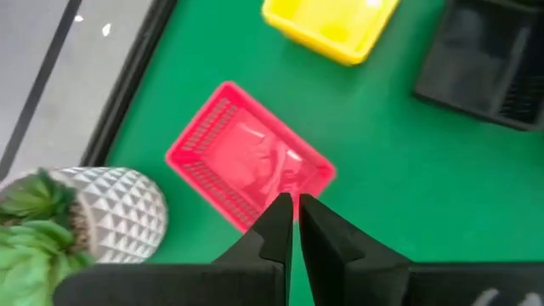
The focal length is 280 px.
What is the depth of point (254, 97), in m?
0.343
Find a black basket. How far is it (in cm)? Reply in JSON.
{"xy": [482, 71], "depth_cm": 30.0}
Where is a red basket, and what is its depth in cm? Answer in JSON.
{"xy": [239, 155], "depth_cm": 34.1}
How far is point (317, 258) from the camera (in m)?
0.083
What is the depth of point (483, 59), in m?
0.300
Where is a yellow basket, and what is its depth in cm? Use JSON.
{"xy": [337, 26], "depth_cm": 32.2}
